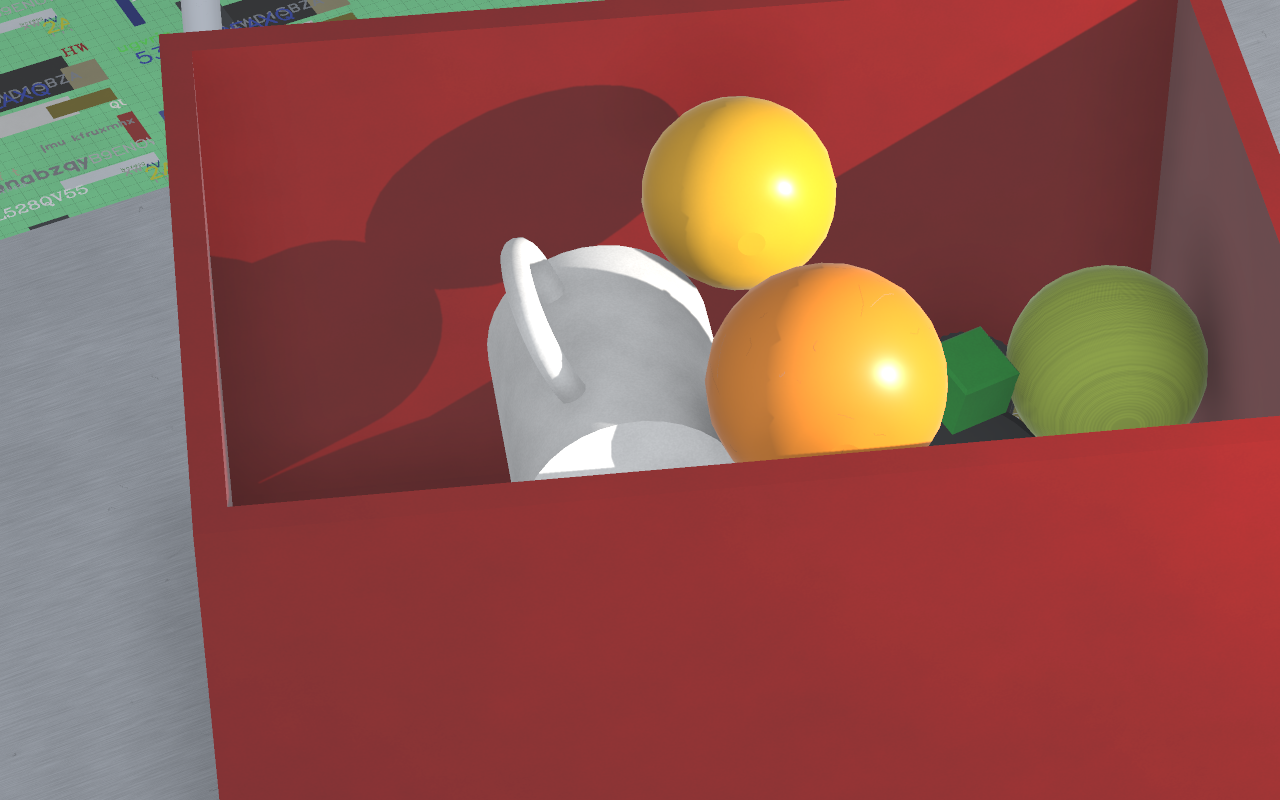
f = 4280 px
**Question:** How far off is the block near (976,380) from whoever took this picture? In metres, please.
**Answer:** 1.53

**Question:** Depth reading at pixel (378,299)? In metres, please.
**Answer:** 1.61

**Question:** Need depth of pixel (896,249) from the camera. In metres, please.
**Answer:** 1.62

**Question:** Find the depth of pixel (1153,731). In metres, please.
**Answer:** 1.45

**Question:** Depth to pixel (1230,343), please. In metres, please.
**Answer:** 1.52

